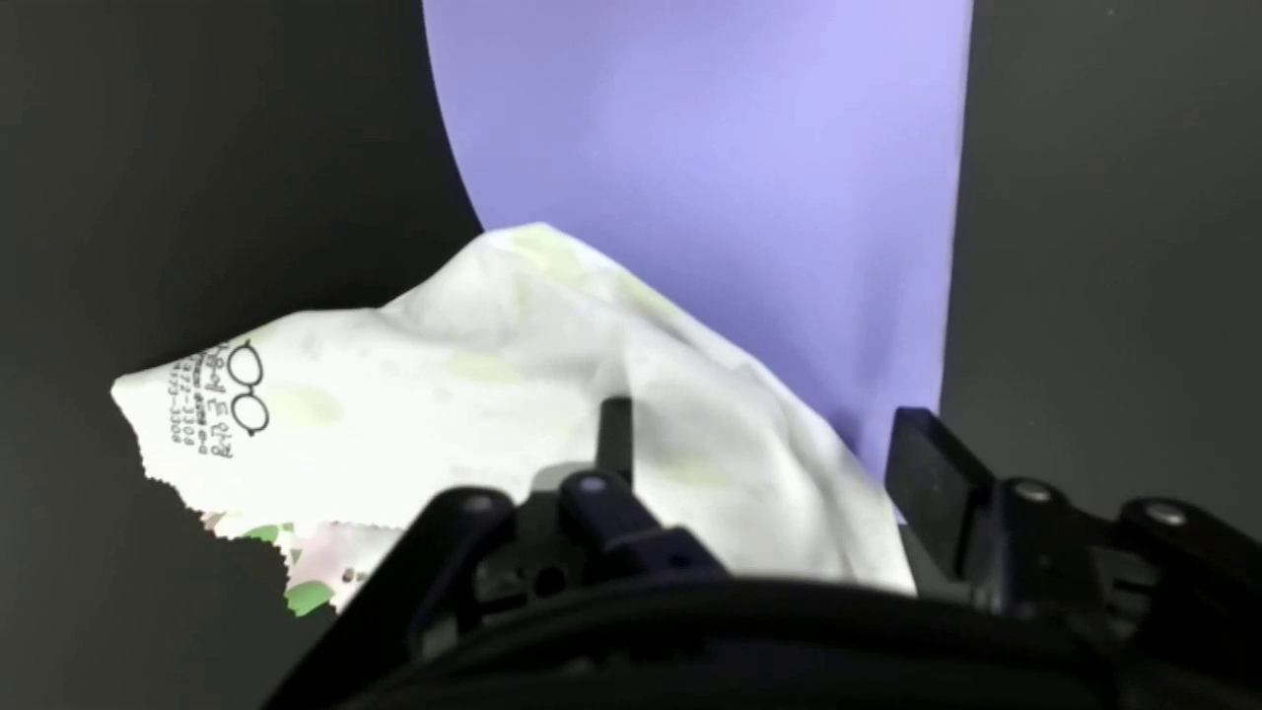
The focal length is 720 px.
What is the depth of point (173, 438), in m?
0.18
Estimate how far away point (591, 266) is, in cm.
17.1
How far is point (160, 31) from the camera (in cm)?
16.8
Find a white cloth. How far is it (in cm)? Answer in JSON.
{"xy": [352, 410], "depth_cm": 17.2}
